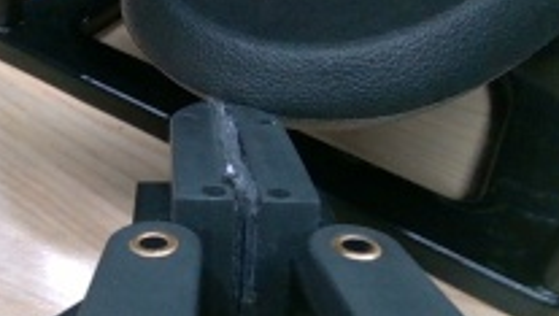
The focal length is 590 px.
The camera depth at the spot at pixel <60, 182> is 215 millimeters.
Seen from the camera, of the spot at pixel <525, 63> and the spot at pixel <82, 128> the further one is the spot at pixel <82, 128>.
The spot at pixel <128, 306> appears at a camera distance of 59 millimeters.
The distance from the camera to the spot at pixel <101, 71> is 249 millimeters.
The camera depth at the spot at pixel <268, 179> is 85 millimeters.
Along the camera's viewing axis, the spot at pixel <495, 287> is 214 millimeters out.
From the spot at pixel <495, 287> to the spot at pixel <82, 128> it is 165 millimeters.
Measured in 3D, the distance from the spot at pixel <60, 182> to the spot at pixel <525, 63> is 158 millimeters.
